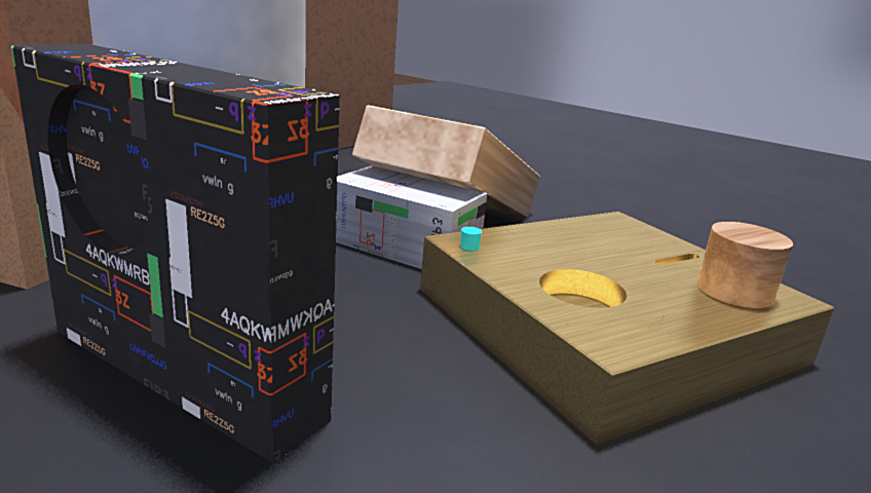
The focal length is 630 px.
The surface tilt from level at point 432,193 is 0°.
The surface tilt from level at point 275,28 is 90°.
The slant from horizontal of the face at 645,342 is 0°.
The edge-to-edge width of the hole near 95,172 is 42 millimetres.
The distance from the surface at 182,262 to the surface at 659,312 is 134 millimetres.
